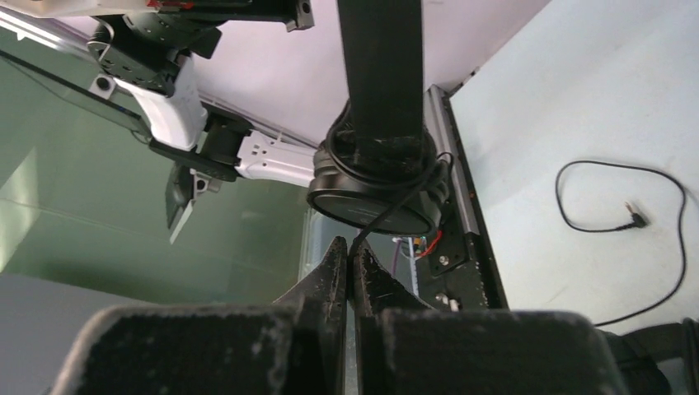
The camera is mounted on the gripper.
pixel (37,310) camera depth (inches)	61.3
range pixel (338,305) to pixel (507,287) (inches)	16.1
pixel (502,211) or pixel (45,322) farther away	pixel (45,322)
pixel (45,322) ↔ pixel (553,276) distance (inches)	78.9
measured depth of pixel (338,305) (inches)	3.0
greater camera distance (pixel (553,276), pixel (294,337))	pixel (553,276)
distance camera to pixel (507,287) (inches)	16.9
